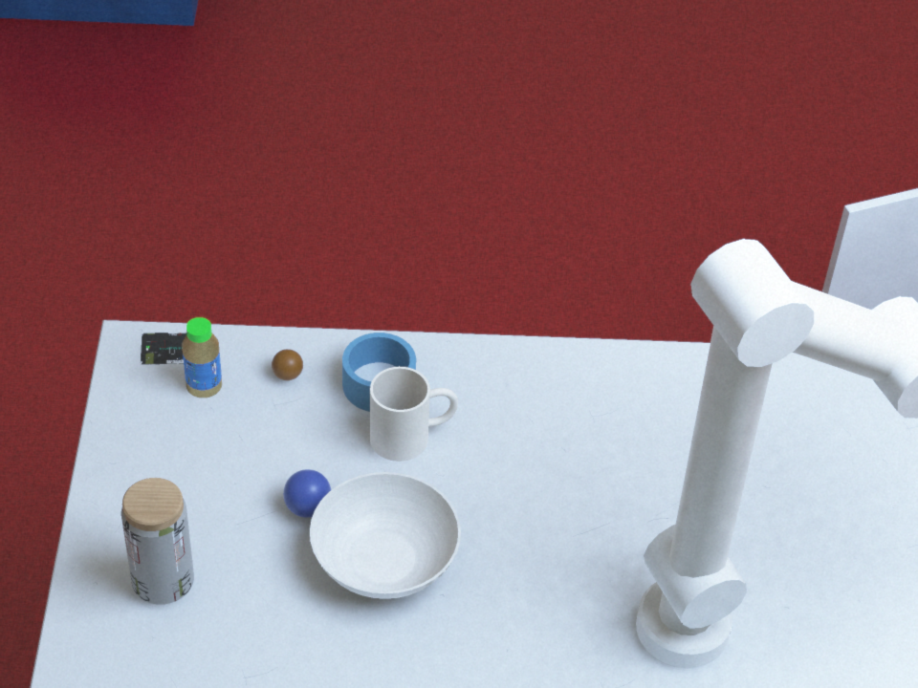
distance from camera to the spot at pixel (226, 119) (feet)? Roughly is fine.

Depth: 12 feet.

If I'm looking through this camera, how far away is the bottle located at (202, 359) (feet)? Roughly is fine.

About 7 feet.

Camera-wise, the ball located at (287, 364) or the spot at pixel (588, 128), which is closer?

That's the ball located at (287, 364).

